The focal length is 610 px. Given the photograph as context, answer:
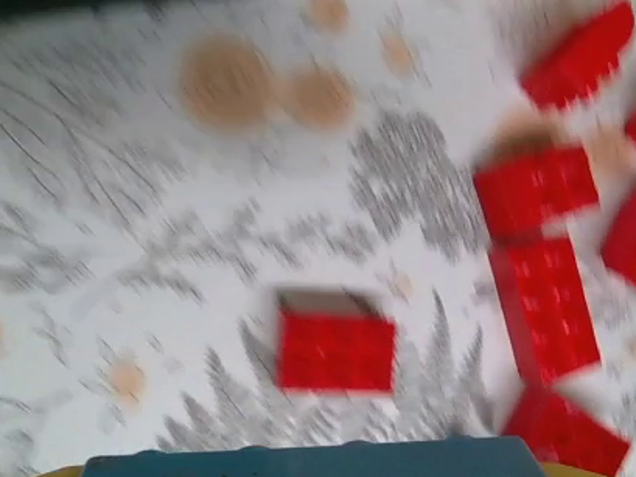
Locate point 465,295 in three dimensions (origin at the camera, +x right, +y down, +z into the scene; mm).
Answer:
(68, 27, 281)

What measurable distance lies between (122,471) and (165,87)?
0.664 ft

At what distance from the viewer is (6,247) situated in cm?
23.5

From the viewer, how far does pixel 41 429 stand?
23.3cm

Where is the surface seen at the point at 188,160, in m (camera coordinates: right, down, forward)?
(-0.054, -0.032, 0.255)

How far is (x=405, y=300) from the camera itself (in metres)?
0.274

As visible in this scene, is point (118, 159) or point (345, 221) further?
point (345, 221)

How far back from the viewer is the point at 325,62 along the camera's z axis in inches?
10.73

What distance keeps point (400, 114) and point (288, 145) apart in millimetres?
54

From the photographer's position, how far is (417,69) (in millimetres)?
283

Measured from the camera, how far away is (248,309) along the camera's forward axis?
0.841ft

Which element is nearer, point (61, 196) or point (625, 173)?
point (61, 196)

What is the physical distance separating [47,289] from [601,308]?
0.835 ft

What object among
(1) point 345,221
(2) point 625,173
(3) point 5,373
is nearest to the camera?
(3) point 5,373

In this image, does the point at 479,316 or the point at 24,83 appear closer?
the point at 24,83

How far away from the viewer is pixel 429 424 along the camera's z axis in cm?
27.3

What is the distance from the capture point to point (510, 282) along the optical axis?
0.896ft

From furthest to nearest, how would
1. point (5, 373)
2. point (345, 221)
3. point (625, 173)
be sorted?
point (625, 173)
point (345, 221)
point (5, 373)

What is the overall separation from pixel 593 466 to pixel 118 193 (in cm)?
23.8

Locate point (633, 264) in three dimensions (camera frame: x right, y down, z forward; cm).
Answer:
(14.3, 1.2, 27.8)

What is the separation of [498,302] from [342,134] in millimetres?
107

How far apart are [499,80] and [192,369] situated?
194 millimetres

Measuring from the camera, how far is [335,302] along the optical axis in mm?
266
